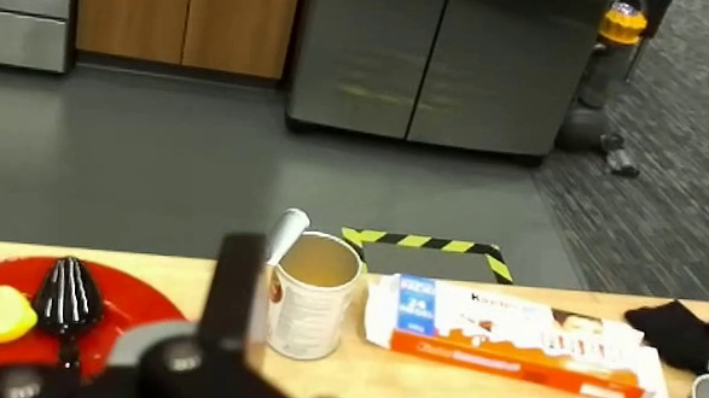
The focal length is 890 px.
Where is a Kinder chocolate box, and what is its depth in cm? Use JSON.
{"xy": [484, 332], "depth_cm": 84.6}
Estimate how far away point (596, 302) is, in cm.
96.3
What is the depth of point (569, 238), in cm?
289.6
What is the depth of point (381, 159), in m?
3.12
